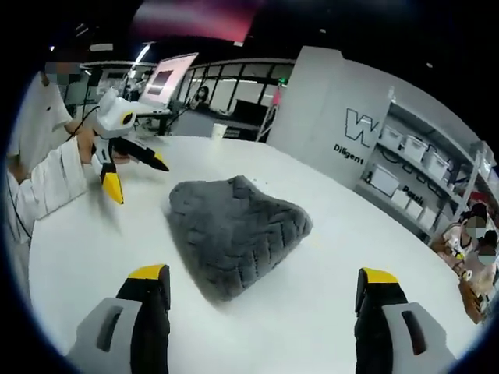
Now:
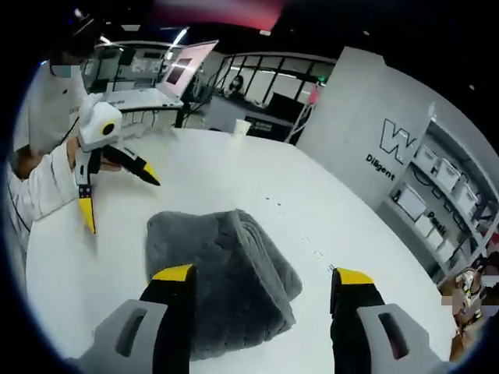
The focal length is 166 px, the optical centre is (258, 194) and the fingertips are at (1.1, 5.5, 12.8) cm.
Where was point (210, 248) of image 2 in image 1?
[230, 200]
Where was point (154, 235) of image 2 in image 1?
[182, 197]
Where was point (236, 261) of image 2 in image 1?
[253, 203]
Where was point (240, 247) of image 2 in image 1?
[254, 194]
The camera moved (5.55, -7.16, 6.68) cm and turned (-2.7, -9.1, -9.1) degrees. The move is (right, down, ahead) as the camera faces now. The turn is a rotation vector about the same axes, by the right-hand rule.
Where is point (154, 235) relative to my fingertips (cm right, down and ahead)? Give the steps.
Same point in image 1: (182, 197)
Lens distortion: too large to triangulate
Depth ≈ 17.5 cm
Right of the camera ≈ -13.1 cm
Down from the camera ≈ 5.3 cm
From the fingertips = (right, down, depth) - fingertips = (-13.1, 5.3, 17.5) - (1.1, 5.5, 12.8) = (-14.2, -0.2, 4.7) cm
Between the fingers? no
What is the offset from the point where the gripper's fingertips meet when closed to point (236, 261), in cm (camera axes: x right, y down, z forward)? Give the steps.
Same point in image 1: (253, 203)
Lens distortion: too large to triangulate
Depth ≈ 17.1 cm
Right of the camera ≈ -2.4 cm
Down from the camera ≈ 7.5 cm
From the fingertips = (right, down, depth) - fingertips = (-2.4, 7.5, 17.1) - (1.1, 5.5, 12.8) = (-3.5, 2.0, 4.3) cm
Between the fingers? no
